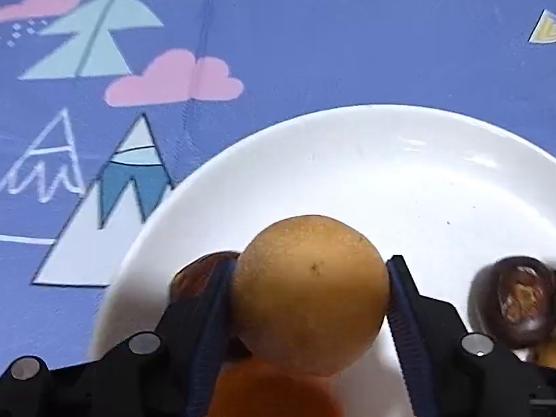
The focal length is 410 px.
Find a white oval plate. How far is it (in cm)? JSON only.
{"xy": [454, 194], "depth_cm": 19.8}
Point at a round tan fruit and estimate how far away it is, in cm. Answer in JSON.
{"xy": [309, 293], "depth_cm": 9.5}
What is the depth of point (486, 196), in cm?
19.7
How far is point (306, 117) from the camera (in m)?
0.19
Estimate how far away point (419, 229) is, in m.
0.19
